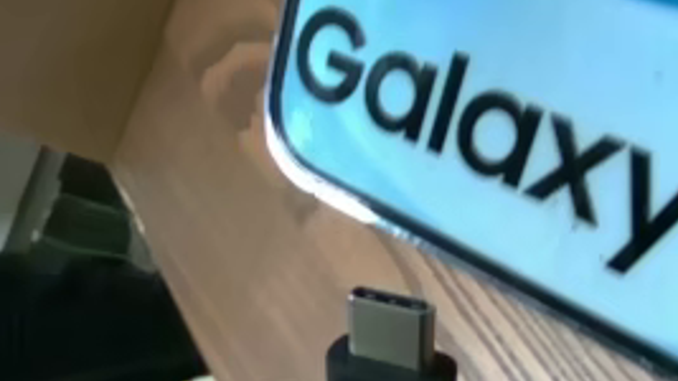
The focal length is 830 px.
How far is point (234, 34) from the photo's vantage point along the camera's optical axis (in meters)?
0.668

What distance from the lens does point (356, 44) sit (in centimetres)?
7.5

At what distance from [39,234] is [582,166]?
241.4cm

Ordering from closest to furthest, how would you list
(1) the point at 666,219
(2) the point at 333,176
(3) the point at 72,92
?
(1) the point at 666,219 < (2) the point at 333,176 < (3) the point at 72,92

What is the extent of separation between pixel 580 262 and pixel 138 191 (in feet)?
2.385

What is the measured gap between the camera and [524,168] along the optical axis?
65 mm

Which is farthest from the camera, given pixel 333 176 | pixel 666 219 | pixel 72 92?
pixel 72 92

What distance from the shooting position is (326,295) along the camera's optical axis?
0.510 m

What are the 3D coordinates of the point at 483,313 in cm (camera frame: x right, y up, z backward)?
(7.3, -6.2, -40.6)

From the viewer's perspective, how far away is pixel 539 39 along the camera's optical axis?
64 mm

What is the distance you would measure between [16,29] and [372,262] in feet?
1.372

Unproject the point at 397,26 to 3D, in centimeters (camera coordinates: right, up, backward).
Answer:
(0.5, 1.4, -7.2)

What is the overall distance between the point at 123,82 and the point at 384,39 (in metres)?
0.744

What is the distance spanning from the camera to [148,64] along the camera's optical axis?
78.4cm

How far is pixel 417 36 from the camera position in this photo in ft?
0.233

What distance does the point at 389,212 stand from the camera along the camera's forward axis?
75mm

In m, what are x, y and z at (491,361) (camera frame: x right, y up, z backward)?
(0.075, -0.084, -0.396)

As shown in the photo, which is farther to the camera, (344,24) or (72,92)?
(72,92)

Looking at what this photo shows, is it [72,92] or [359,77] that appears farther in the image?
[72,92]

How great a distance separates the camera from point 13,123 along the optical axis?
0.770 meters

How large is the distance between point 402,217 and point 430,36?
0.052 ft
